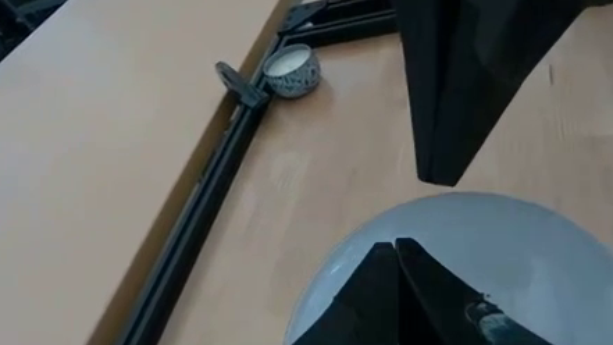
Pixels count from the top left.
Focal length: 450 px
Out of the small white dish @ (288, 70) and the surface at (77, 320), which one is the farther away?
the small white dish @ (288, 70)

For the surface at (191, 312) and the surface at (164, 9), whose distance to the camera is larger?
I'd go with the surface at (164, 9).

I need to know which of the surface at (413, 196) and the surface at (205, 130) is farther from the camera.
I'd go with the surface at (205, 130).

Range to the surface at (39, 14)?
About 3082 millimetres from the camera.

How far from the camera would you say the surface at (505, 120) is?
It's about 363 millimetres away.

